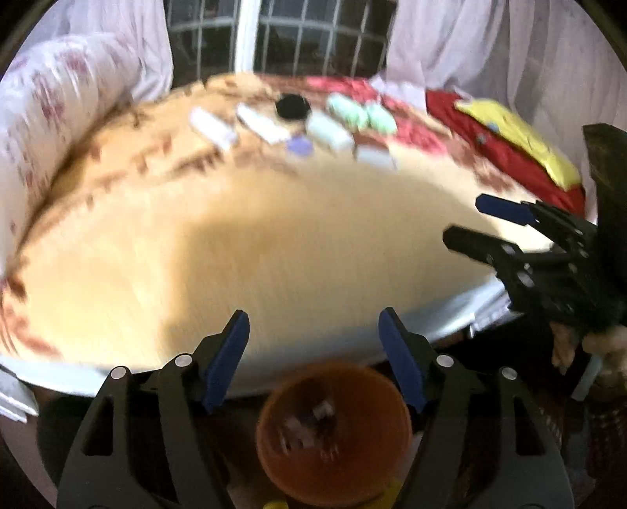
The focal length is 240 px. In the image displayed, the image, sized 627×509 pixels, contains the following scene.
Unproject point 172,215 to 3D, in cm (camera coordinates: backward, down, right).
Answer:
(-17.0, -3.2, -11.7)

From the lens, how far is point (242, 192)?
0.663 ft

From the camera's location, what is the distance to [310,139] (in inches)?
13.43

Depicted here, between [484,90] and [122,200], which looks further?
[484,90]

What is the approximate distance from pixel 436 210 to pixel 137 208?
287mm

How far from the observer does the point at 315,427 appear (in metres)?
0.441

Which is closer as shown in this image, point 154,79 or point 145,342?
point 145,342

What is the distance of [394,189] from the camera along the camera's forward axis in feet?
0.781

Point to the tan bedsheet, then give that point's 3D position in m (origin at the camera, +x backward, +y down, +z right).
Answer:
(274, 235), at (-0.170, -0.014, -0.029)

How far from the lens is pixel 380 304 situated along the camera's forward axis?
6.74 inches

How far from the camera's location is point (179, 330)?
129 mm

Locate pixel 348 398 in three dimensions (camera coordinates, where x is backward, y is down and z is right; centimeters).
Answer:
(-44.5, 30.8, 7.0)

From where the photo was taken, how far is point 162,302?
129mm

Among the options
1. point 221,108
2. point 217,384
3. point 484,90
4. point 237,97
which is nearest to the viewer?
point 217,384

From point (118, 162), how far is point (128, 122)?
17.9 centimetres

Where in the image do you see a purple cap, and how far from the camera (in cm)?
(300, 147), 29.4 cm

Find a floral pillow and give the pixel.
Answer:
(59, 98)

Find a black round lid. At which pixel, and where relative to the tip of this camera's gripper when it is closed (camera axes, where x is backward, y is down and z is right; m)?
[292, 107], offset (-0.213, -0.278, -0.038)

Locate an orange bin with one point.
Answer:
(365,462)

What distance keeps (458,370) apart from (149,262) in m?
0.181

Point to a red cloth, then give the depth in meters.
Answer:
(510,165), 0.427 meters

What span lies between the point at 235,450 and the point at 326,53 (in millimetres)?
1205

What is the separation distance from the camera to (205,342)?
8.7 centimetres
